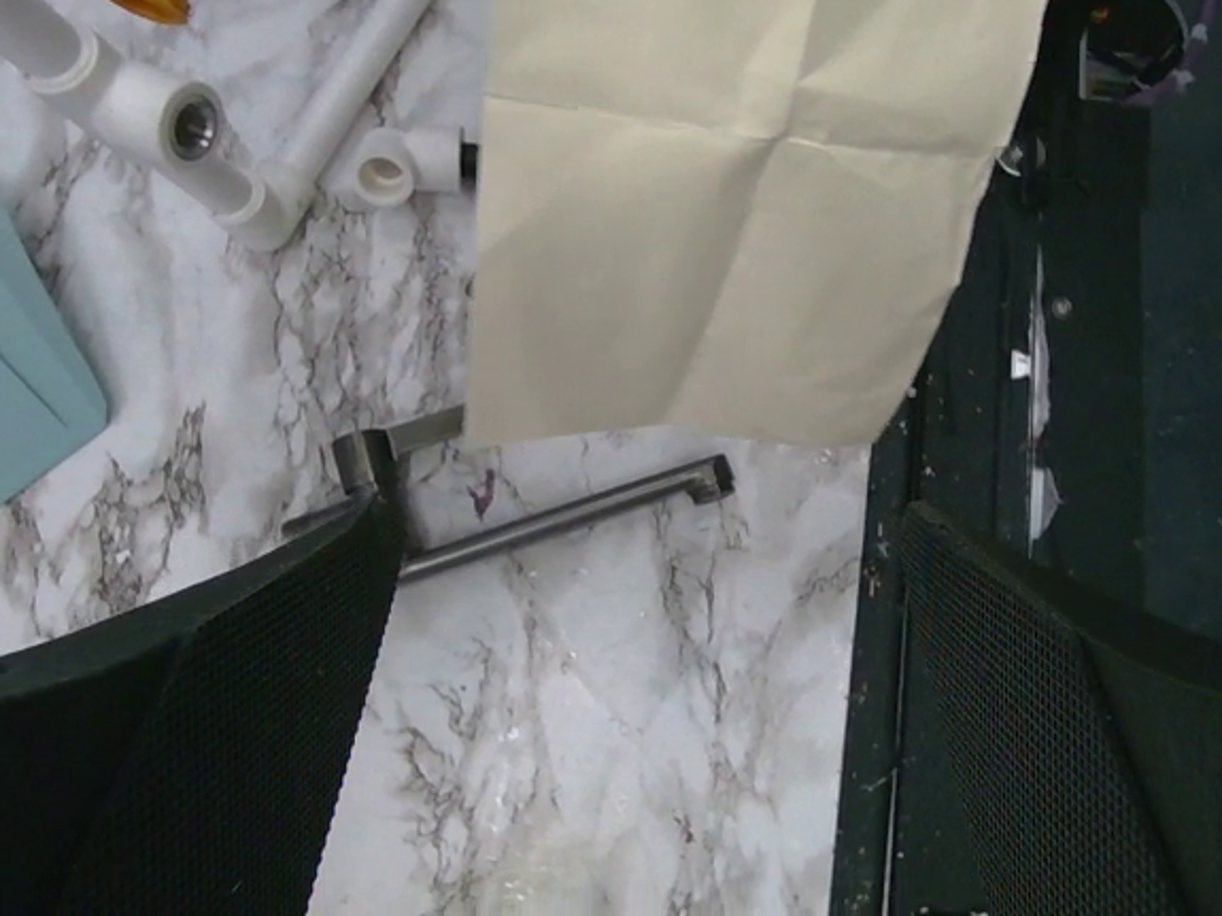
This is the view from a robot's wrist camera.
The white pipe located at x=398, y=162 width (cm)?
3.7
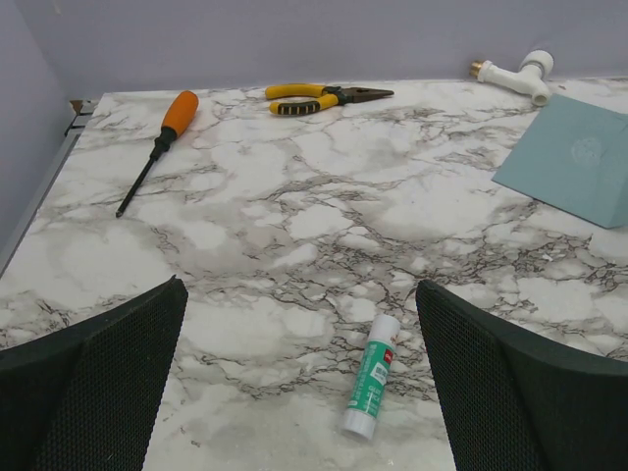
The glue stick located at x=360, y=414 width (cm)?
1.8
